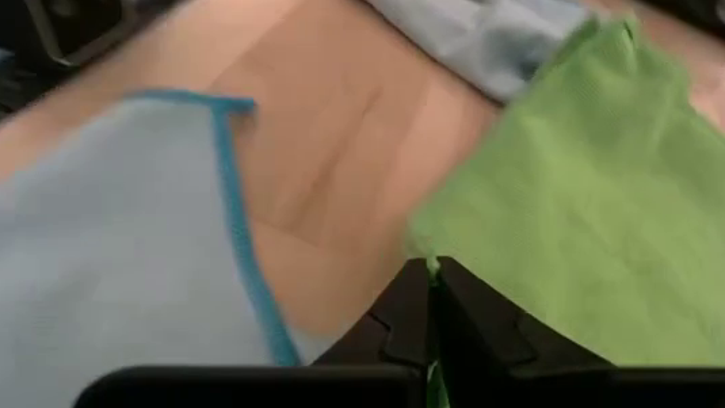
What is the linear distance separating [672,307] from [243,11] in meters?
0.268

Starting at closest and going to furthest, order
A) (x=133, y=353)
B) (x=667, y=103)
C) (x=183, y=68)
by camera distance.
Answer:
(x=133, y=353) → (x=183, y=68) → (x=667, y=103)

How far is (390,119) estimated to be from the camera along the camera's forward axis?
0.745 ft

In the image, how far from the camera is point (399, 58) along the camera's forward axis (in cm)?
26.3

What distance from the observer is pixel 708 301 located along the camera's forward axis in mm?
206

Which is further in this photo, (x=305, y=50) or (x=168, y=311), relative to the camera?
(x=305, y=50)

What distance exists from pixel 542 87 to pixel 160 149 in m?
0.201

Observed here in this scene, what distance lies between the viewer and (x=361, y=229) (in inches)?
7.13

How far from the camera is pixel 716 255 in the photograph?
8.89 inches

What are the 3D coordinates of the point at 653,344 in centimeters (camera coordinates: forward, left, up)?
(18.2, -12.6, -6.1)

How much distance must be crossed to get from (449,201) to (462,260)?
0.097ft

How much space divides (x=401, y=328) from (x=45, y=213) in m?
0.138

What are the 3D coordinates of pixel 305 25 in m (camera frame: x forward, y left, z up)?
(0.256, 0.033, 0.104)

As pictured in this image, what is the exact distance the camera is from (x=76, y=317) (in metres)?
0.134

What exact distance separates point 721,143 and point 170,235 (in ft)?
1.074

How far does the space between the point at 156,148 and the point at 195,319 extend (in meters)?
0.073

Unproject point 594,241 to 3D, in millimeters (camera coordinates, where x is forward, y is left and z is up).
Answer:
(205, -112, -18)

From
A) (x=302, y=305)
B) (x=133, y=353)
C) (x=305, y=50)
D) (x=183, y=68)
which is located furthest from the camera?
(x=305, y=50)

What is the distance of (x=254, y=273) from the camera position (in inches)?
6.11

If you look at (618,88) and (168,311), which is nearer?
(168,311)

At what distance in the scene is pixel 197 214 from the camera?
16.5 centimetres

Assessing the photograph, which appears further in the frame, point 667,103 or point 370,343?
point 667,103

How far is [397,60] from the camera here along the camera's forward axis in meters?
0.262
